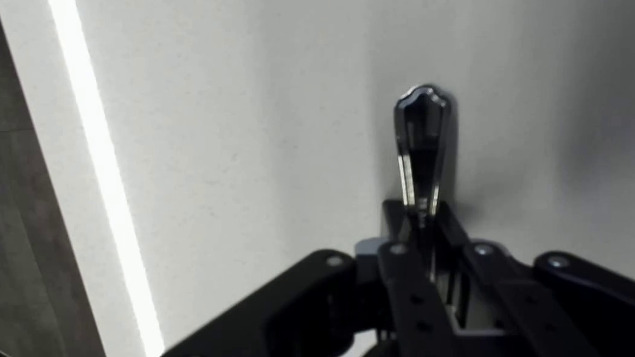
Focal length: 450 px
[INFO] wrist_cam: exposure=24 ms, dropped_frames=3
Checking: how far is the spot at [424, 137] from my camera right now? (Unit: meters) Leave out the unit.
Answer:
0.158
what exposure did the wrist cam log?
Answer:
24 ms
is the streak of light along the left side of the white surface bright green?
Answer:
No, the streak is white.
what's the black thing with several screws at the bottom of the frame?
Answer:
It looks like the robot's own gripper.
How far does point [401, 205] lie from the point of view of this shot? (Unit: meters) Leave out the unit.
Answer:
0.161
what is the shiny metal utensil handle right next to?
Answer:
It's right next to the black gripper fingers.
